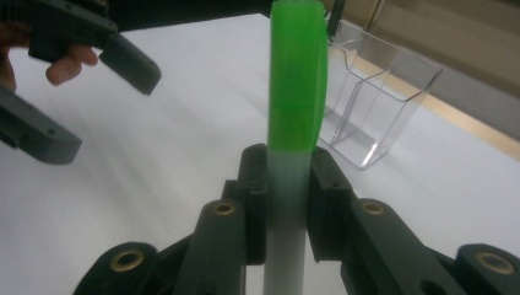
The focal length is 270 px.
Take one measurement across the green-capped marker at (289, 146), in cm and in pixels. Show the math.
Actual size ≈ 1.4 cm
Edges: (267, 146), (314, 148)
Size in pixels = √((314 - 267)² + (148 - 146)²) = 47 px
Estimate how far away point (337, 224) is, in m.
0.08
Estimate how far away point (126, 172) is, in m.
0.23
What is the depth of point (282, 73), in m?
0.07
